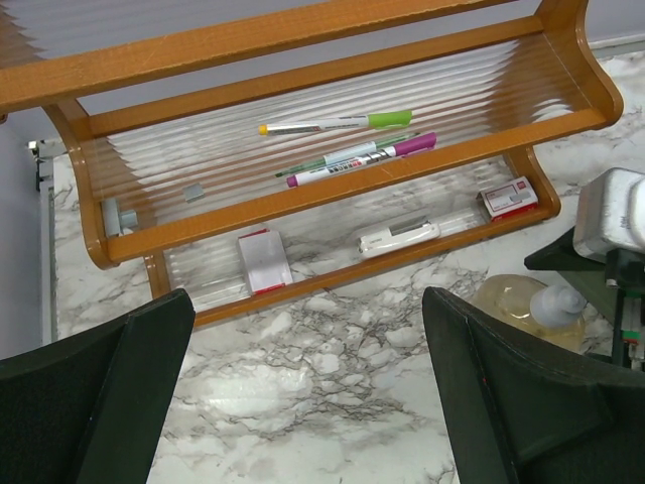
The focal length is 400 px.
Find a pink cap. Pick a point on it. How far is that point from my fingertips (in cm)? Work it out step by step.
Where the fingertips would meet: at (307, 296), depth ≈ 14.9 cm
Pink cap: at (426, 141), depth ≈ 35.7 cm
Ahead = object depth − fingertip depth = 35.7 − 14.9 = 20.8 cm
Right of the fingertips ≈ 9.8 cm
Down from the fingertips ≈ -11.4 cm
Total distance = √(ahead² + right² + down²) = √(20.8² + 9.8² + (-11.4)²) = 25.7 cm
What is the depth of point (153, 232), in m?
0.318
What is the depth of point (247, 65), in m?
0.374
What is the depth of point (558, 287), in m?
0.291
